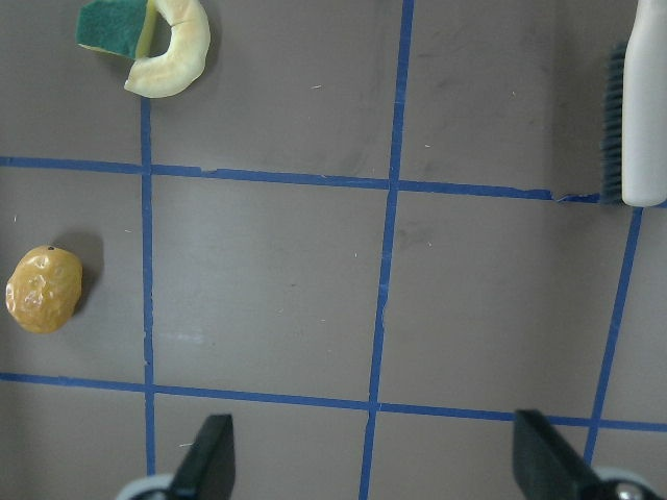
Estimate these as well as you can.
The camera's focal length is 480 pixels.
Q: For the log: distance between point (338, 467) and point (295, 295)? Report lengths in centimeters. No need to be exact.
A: 21 cm
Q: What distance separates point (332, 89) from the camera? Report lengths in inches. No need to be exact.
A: 18 in
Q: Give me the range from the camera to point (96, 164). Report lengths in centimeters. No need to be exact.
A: 48 cm
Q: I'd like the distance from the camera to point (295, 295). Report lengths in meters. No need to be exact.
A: 0.50 m
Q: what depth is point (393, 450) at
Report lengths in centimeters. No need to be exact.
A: 53 cm
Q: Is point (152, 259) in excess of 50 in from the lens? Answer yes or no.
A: no
